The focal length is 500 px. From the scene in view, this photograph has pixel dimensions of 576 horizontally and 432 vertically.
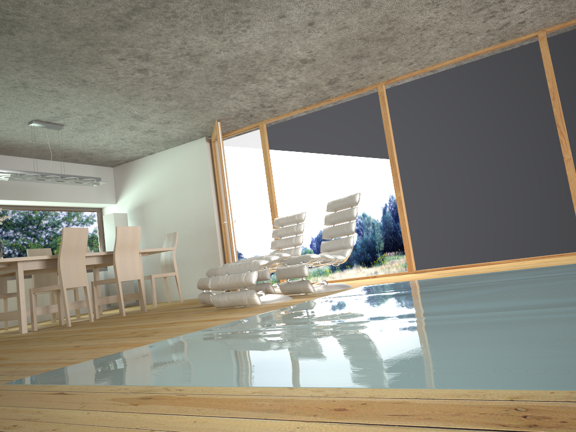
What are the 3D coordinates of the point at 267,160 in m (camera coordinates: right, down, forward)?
(-0.30, -0.59, 7.28)

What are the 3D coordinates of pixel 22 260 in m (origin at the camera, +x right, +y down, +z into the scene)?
(-2.67, 0.60, 5.01)

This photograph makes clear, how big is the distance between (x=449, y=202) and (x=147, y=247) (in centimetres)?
498

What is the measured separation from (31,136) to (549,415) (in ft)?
23.0

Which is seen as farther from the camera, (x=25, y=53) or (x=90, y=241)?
(x=90, y=241)

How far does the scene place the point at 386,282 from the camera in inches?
204

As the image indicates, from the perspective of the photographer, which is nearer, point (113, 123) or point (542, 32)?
point (542, 32)

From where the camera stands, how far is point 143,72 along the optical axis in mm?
5106

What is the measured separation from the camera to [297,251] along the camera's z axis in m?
6.28

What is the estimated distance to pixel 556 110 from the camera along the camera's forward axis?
5.33m

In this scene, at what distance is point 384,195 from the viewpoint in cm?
633

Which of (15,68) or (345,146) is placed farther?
(345,146)

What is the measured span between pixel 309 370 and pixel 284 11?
3.53 meters

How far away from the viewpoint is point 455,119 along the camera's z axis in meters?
5.90

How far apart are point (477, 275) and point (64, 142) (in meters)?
5.71

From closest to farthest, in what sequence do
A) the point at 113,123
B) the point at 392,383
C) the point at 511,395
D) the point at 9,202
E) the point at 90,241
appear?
1. the point at 511,395
2. the point at 392,383
3. the point at 113,123
4. the point at 9,202
5. the point at 90,241

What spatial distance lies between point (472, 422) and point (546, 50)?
5.55m

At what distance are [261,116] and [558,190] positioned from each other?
3.89 metres

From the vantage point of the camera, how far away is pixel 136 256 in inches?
235

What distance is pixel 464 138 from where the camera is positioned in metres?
5.83

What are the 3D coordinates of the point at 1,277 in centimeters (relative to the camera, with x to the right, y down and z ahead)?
(-356, 95, 620)

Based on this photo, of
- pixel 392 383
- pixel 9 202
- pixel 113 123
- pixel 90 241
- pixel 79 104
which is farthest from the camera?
pixel 90 241

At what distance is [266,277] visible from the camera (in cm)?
577
